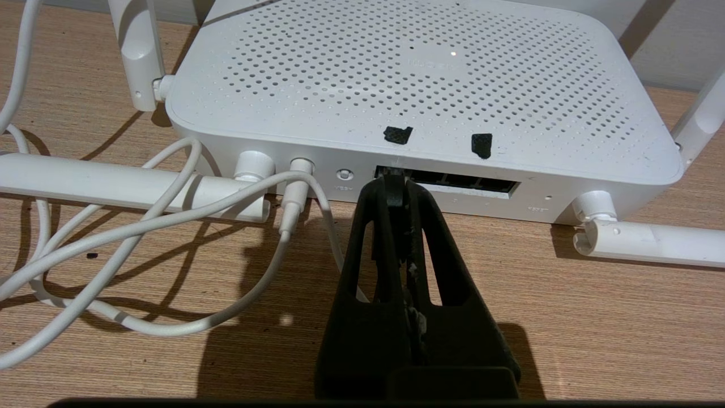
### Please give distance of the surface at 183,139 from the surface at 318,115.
4.8 cm

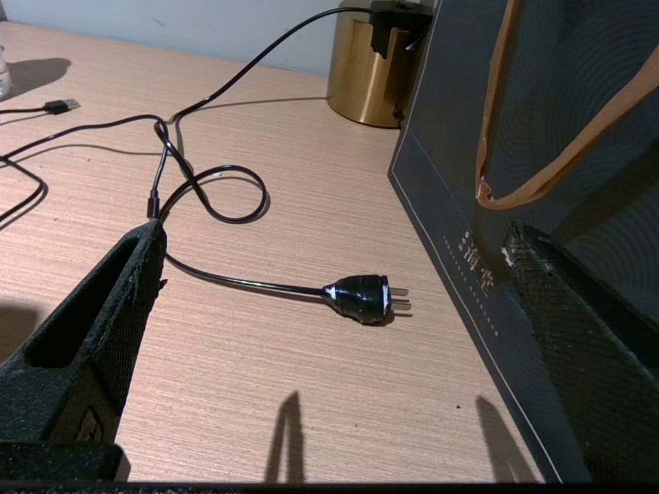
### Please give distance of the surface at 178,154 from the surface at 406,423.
30.3 cm

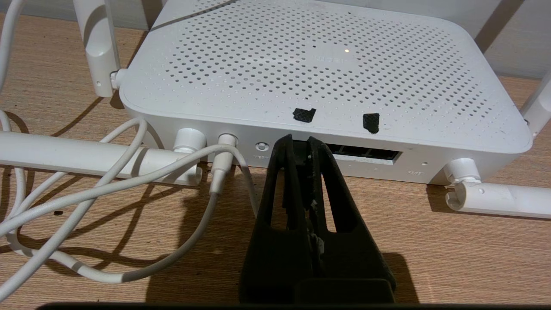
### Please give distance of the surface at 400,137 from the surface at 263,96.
6.5 cm

